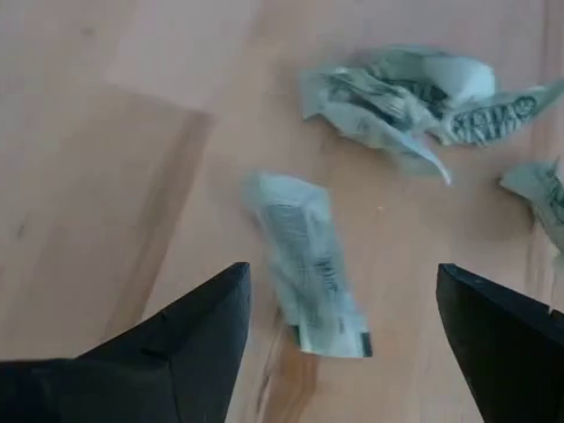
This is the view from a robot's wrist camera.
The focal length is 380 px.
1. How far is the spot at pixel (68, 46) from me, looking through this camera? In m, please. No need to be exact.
0.14 m.
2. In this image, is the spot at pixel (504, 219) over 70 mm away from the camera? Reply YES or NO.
YES.
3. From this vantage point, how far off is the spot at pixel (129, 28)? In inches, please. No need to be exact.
6 in.
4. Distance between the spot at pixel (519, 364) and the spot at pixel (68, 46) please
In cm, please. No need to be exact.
16 cm.
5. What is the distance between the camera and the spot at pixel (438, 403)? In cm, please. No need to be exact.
12 cm.
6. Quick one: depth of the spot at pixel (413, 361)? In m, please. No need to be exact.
0.12 m.
